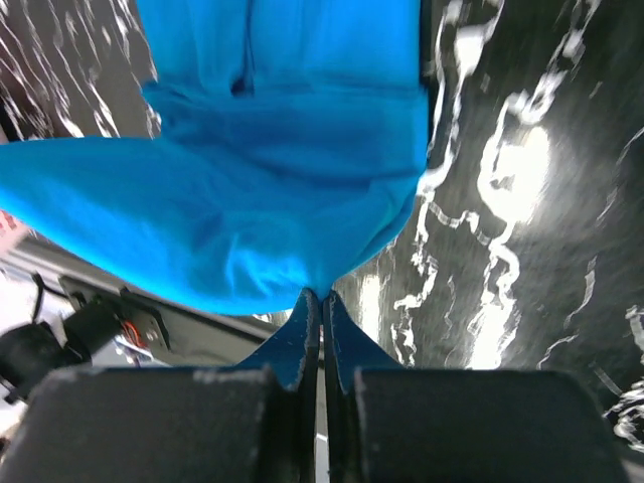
From the camera's viewpoint, the closer of the point at (612, 310) and the point at (606, 192) is the point at (606, 192).
The camera's distance to the point at (306, 23) comes out to 22.0 centimetres.
When the point at (279, 111) and the point at (575, 125) are compared by camera distance, the farther is the point at (279, 111).
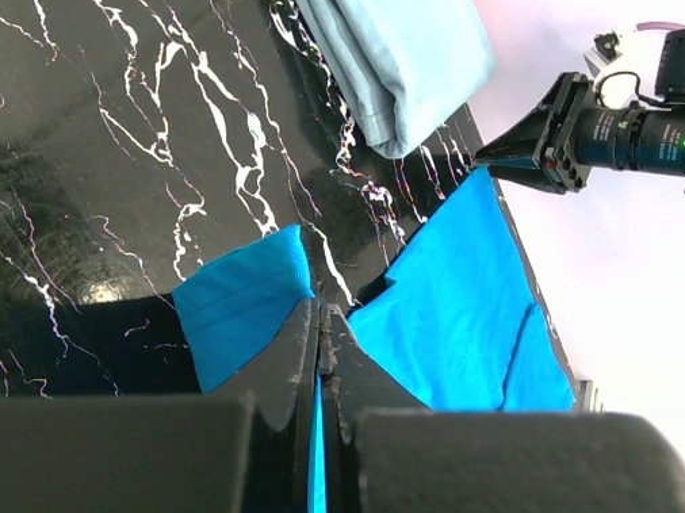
From the camera's viewpoint, the closer of the point at (393, 175) and the point at (542, 207) is the point at (393, 175).
The camera's distance to the point at (393, 356) comes out to 37.5 centimetres.
When the point at (22, 149) and the point at (678, 265) are compared by camera distance, the farther is the point at (678, 265).
